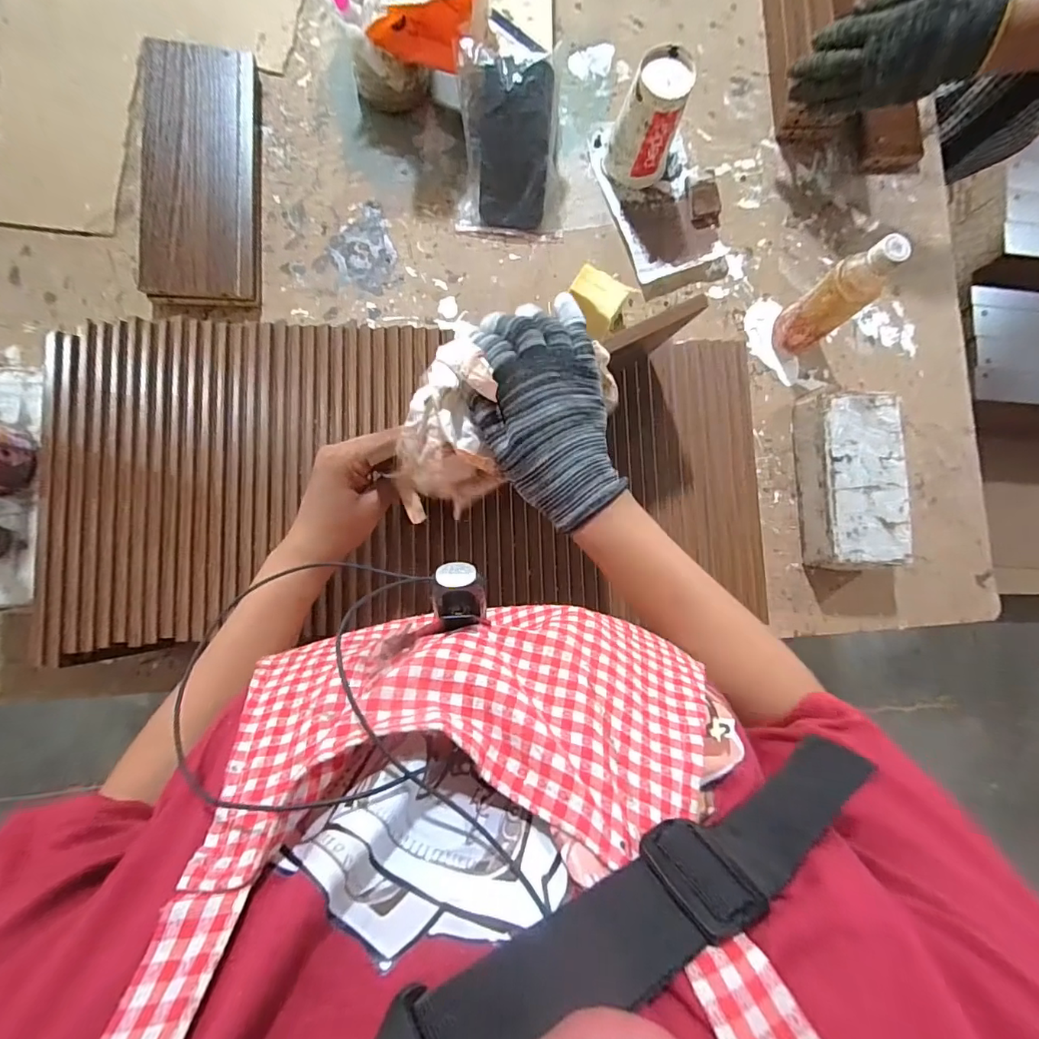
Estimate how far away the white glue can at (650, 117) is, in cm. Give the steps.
Endpoints: (675, 44), (624, 187)
Real span: about 18.0 cm
Span in the image = sqrt((675 - 624)^2 + (187 - 44)^2) = 152 px
Focal length: about 500 px
Distance from the camera = focal length * real span / span in the image = 500 * 18.0 / 152 = 59.2 cm
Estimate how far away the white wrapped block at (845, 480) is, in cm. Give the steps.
Endpoints: (845, 392), (860, 570)
Real span: about 21.6 cm
Span in the image = sqrt((860 - 845)^2 + (570 - 392)^2) = 179 px
Distance from the camera = focal length * real span / span in the image = 500 * 21.6 / 179 = 60.3 cm
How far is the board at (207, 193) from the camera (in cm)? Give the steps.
Endpoints: (202, 45), (198, 312)
Real span: about 30.5 cm
Span in the image = sqrt((202 - 198)^2 + (312 - 45)^2) = 267 px
Distance from the camera = focal length * real span / span in the image = 500 * 30.5 / 267 = 57.1 cm
